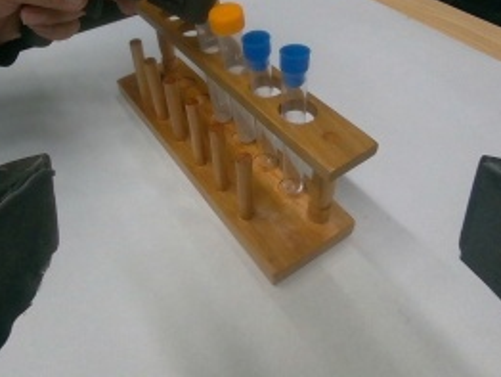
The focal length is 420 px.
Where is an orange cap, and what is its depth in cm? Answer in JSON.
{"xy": [226, 18], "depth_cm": 24.5}
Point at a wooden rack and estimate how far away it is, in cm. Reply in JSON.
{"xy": [285, 226], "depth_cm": 27.0}
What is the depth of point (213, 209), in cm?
29.9
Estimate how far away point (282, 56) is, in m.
0.224
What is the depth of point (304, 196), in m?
0.287
